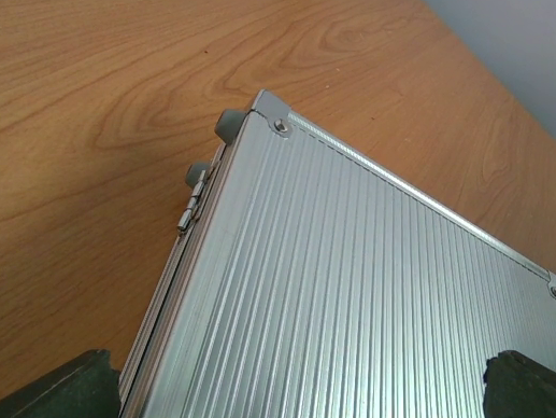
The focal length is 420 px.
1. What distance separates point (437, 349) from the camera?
The depth of point (437, 349) is 5.8 inches.
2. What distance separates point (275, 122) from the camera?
The depth of point (275, 122) is 6.4 inches.
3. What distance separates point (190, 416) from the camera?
The depth of point (190, 416) is 3.6 inches.
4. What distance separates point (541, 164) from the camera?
The depth of point (541, 164) is 20.4 inches.
